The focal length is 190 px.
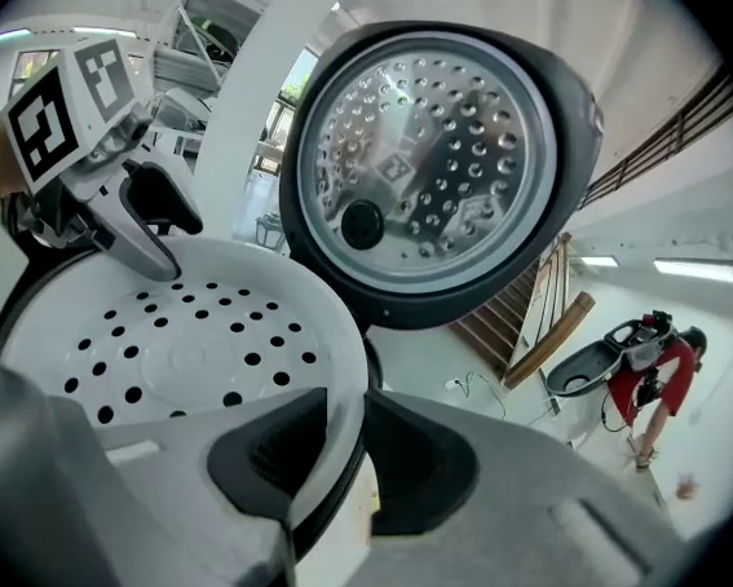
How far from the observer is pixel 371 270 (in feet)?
0.571

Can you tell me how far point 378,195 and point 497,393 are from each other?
2.163 metres

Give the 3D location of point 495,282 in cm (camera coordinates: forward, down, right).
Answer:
(11.6, -0.7, 8.4)

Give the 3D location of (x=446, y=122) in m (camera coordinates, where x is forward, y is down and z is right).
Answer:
(0.111, -0.124, 0.061)

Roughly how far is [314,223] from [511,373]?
2479 millimetres

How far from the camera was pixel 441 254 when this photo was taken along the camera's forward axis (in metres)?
0.140

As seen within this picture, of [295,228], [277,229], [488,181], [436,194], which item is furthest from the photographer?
[277,229]

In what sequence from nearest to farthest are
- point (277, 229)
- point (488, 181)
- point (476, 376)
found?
point (488, 181) → point (277, 229) → point (476, 376)

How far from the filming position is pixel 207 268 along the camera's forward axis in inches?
6.00

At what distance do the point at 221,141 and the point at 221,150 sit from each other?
46mm

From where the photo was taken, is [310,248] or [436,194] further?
[310,248]

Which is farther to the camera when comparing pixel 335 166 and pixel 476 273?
pixel 335 166

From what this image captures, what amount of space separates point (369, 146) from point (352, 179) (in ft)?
0.108

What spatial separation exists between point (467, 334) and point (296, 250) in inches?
92.90

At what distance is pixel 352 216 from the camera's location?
174mm

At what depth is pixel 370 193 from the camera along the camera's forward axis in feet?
0.532

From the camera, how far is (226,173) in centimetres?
76.7

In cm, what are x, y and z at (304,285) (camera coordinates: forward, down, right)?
(15.2, -0.7, -5.0)

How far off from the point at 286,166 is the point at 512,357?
8.750 ft

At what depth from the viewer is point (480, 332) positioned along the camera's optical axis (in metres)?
2.156

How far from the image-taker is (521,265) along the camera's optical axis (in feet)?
0.346

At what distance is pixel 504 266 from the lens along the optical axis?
0.112m

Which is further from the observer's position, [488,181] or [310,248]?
[310,248]
